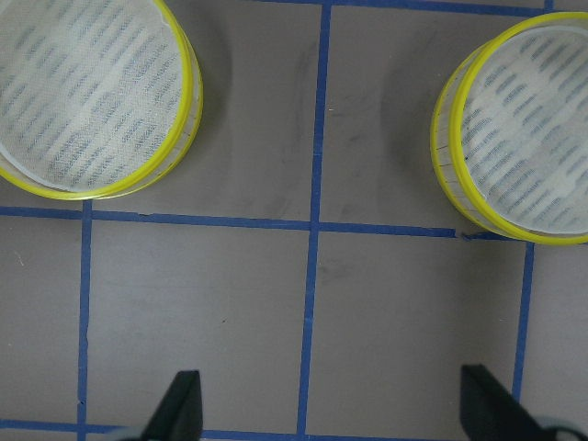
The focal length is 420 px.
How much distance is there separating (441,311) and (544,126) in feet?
0.722

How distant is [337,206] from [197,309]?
7.42 inches

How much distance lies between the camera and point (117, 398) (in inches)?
18.34

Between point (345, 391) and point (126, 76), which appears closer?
point (126, 76)

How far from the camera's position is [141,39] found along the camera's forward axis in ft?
1.355

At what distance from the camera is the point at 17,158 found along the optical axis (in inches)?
16.43

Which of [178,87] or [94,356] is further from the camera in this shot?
[94,356]

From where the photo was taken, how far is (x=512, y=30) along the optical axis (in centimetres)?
38.6

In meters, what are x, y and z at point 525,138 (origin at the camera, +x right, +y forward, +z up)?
(0.230, 0.430, 0.081)

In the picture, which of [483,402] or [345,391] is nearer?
[483,402]

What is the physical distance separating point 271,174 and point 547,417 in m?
0.412

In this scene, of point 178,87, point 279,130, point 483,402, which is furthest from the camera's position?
point 279,130

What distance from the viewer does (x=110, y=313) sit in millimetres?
459

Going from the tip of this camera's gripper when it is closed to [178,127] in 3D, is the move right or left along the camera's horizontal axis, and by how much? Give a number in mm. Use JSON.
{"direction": "left", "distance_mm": 120}

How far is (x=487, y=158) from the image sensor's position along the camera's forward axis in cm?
42.9

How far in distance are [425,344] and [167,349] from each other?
283 mm

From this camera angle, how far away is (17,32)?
1.345 ft

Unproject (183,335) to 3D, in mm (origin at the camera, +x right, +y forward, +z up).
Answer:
(-127, 462, -129)

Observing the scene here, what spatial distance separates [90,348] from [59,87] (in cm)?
27.5

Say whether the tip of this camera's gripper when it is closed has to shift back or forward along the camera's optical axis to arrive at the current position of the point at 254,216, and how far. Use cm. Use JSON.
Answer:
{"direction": "forward", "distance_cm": 29.5}

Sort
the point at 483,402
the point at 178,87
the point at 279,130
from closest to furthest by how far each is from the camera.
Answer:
the point at 483,402
the point at 178,87
the point at 279,130

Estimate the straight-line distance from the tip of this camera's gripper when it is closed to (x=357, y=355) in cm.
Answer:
32.4

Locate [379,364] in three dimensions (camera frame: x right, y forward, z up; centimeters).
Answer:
(8.8, 46.7, -16.2)

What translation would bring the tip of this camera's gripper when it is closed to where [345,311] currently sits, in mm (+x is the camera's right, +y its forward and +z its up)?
(40, 303, -43)

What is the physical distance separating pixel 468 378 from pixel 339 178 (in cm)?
32.8

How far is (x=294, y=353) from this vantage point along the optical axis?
46.5 centimetres

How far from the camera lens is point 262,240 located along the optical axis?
45.6 cm
